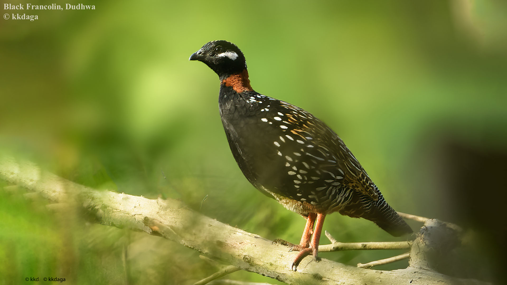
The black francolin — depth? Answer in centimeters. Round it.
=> It's roughly 40 centimetres from the lens.
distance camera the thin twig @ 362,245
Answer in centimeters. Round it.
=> 41 centimetres, roughly.
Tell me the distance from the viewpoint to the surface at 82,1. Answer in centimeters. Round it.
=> Depth: 45 centimetres.
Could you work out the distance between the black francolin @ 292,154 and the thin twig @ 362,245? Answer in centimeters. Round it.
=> About 13 centimetres apart.
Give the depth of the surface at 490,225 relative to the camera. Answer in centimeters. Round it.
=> I'd say 34 centimetres.
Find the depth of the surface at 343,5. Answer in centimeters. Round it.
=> Maybe 39 centimetres.
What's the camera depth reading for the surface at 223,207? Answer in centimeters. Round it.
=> 41 centimetres from the camera.
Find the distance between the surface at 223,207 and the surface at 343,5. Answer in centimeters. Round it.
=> My estimate is 26 centimetres.
